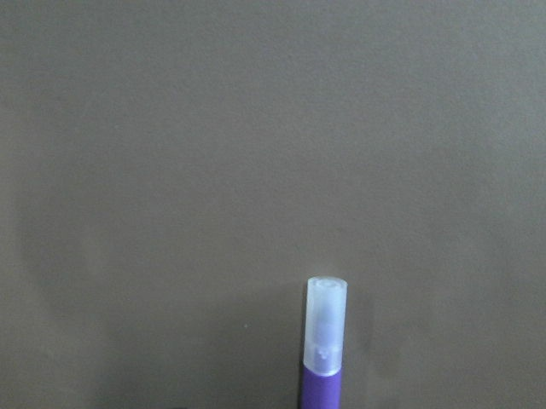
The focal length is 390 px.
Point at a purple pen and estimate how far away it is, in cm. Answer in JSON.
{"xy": [327, 291], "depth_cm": 15.5}
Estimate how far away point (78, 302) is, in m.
0.17
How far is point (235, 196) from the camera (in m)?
0.16
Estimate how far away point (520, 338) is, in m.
0.17
